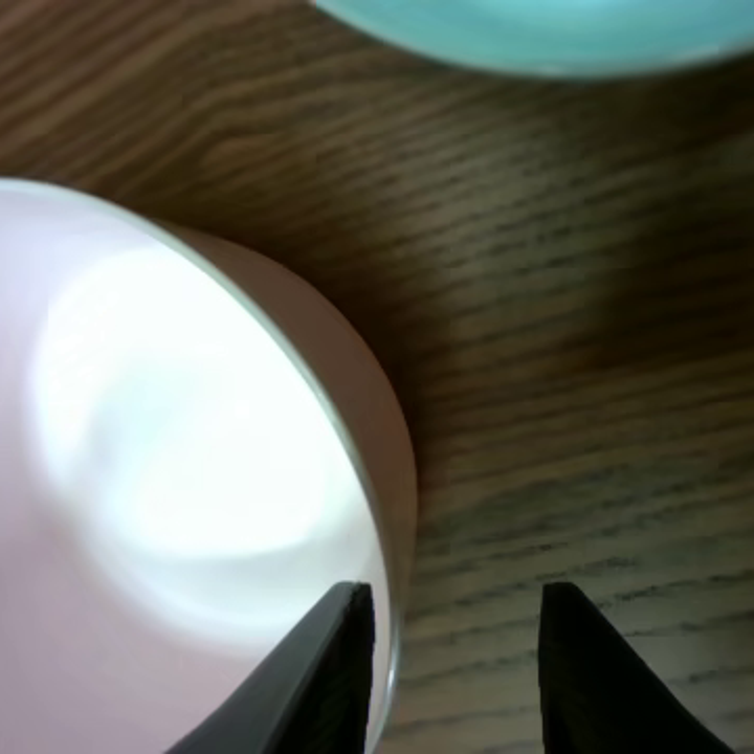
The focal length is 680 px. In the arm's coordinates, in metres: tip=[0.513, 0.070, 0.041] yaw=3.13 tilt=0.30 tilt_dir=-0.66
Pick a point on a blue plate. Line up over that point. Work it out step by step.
Blue plate: pixel (537, 38)
Spot straight below the gripper: (499, 490)
Gap right in the picture ≈ 0.005 m
Gap up in the picture ≈ 0.084 m
Picture right, in the arm's axes = (cos(yaw), sin(yaw)) = (cos(3.13), sin(3.13)) = (-1.000, 0.012)
Picture up, in the arm's axes = (-sin(yaw), cos(yaw)) = (-0.012, -1.000)
Move = gap right * picture right + gap up * picture up = 0.005 * (-1.000, 0.012) + 0.084 * (-0.012, -1.000) = (-0.006, -0.084) m
Goal = tip + move = (0.513, 0.070) + (-0.006, -0.084) = (0.507, -0.014) m
Distance to move = sqrt((-0.006)^2 + (-0.084)^2) = 0.084 m
Lined up before moving (within 0.02 m)? 0.084 >= 0.02, so no
